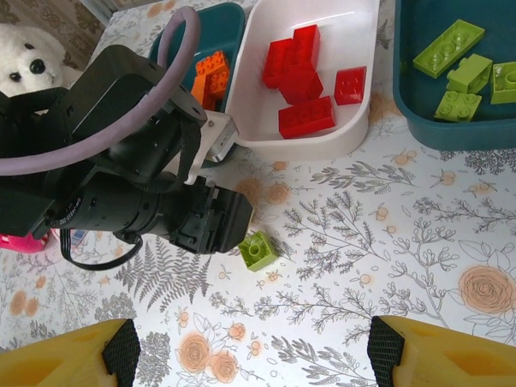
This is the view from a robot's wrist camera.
| the light green lego near (463, 34) left/right of gripper | Right |
| hand-cam up/down offset from the tool axis to the light green lego near (463, 34) | 3.4 in up |
| viewer distance to the light green lego near (463, 34) | 13.7 in |
